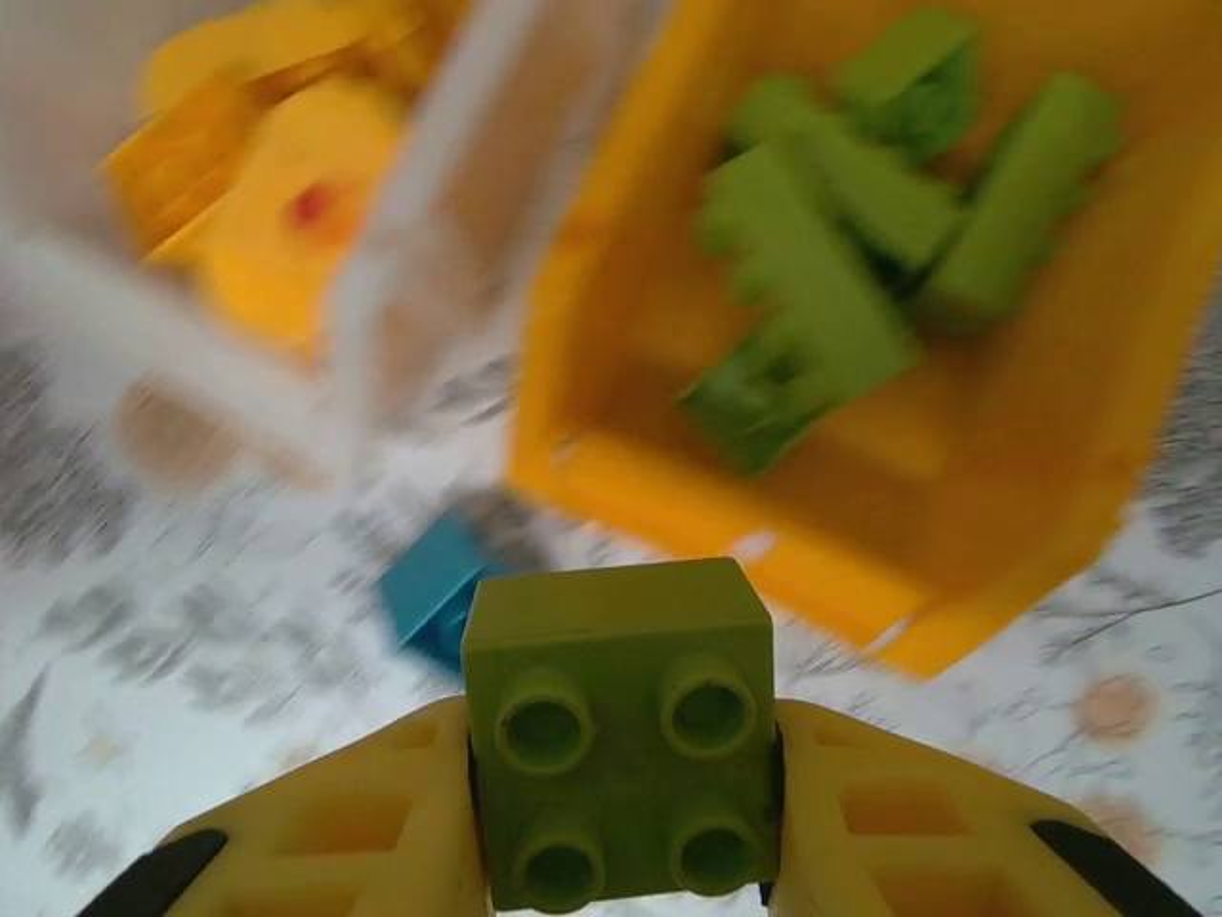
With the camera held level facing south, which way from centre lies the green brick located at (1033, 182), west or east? West
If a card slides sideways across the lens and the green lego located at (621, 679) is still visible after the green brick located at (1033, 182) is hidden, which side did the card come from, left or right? Right
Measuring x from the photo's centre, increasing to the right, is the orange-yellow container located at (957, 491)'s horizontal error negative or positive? Positive
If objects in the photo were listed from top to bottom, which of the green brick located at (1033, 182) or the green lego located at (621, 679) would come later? The green lego
